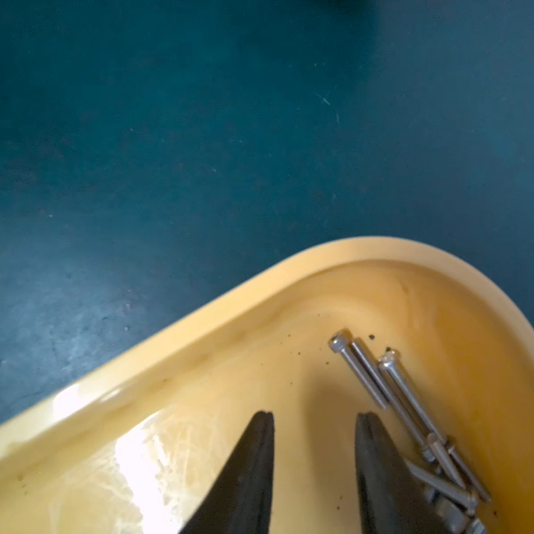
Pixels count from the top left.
- the screws at pixel (403, 385) along-axis offset from fingertips (mm): 35
- the screws at pixel (403, 385) offset left or right of the fingertips (mm; positive means right): 43
